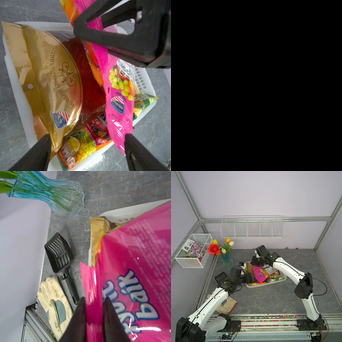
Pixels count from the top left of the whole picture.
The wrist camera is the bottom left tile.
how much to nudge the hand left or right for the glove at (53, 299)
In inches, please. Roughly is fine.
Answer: Something like 6 inches to the left.
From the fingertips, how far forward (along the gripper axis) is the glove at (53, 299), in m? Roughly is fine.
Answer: 0.22 meters forward.
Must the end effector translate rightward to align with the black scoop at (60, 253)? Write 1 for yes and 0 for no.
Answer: 0
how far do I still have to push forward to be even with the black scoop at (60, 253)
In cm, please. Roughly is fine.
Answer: It's 28 centimeters.
